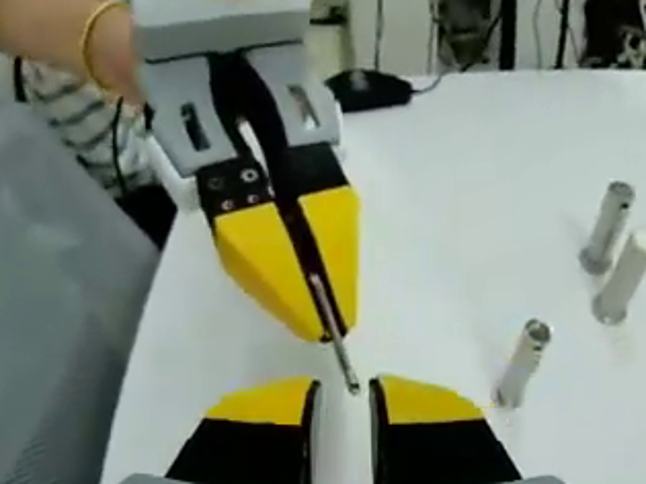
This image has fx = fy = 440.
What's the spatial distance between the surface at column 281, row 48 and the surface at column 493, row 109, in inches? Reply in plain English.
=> The Euclidean distance from the surface at column 281, row 48 to the surface at column 493, row 109 measures 13 inches.
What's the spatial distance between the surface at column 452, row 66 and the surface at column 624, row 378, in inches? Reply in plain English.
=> The Euclidean distance from the surface at column 452, row 66 to the surface at column 624, row 378 measures 96 inches.
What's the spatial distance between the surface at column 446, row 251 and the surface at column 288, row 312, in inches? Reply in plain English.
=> The Euclidean distance from the surface at column 446, row 251 to the surface at column 288, row 312 measures 8 inches.
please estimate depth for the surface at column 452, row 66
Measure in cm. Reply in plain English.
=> In this image, the depth of the surface at column 452, row 66 is roughly 230 centimeters.
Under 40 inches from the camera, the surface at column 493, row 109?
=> Yes.
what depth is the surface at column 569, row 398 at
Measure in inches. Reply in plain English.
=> The surface at column 569, row 398 lies at roughly 8 inches from the camera.
